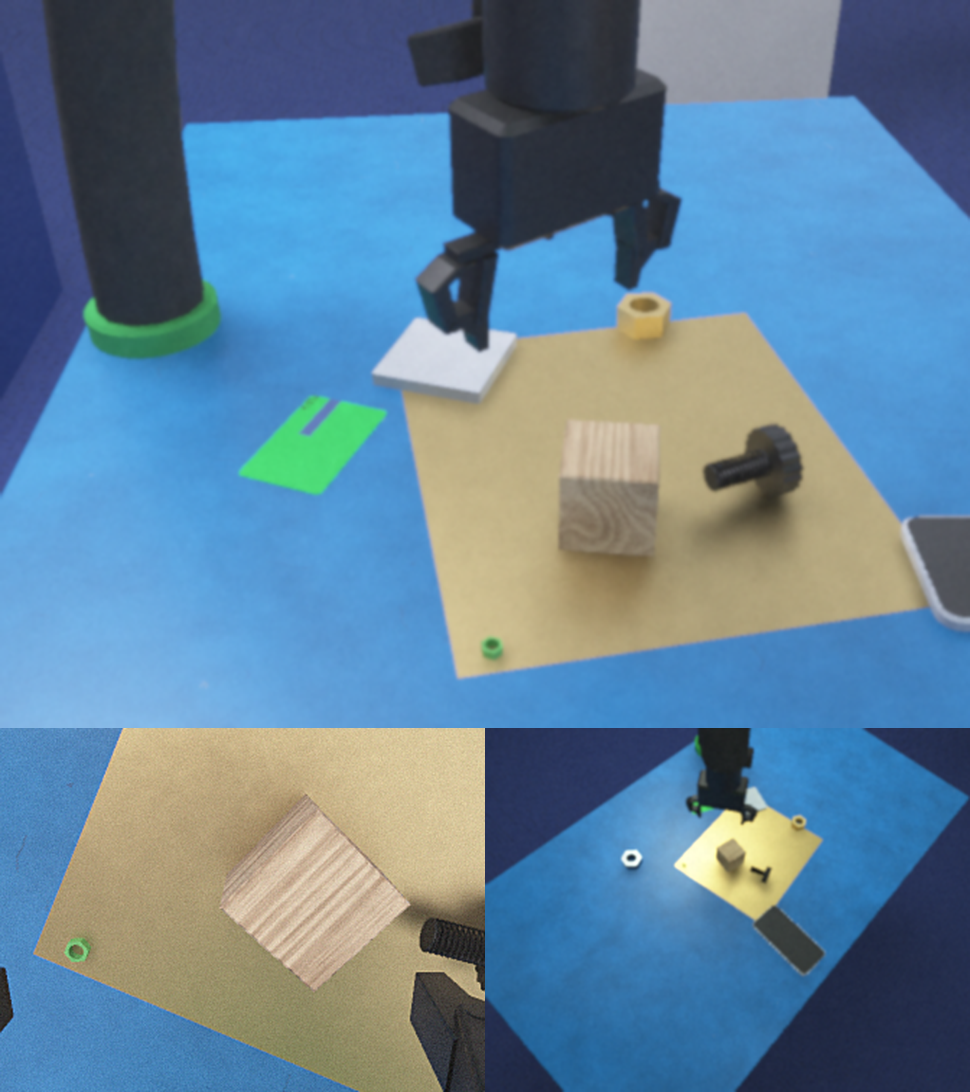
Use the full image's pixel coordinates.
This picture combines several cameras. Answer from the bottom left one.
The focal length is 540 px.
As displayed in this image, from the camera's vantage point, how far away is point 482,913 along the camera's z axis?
243 mm

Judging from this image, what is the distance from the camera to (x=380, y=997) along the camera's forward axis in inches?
10.17

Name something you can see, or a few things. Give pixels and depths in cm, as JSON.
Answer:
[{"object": "cube", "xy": [310, 894], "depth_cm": 19.2}, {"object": "nut", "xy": [72, 953], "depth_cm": 25.3}]

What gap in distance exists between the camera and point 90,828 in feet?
0.776

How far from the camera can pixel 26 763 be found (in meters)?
0.229

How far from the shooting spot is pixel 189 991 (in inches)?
10.24

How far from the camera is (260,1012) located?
0.862 feet

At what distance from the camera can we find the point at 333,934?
196 mm

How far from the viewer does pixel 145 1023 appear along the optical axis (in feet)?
0.874
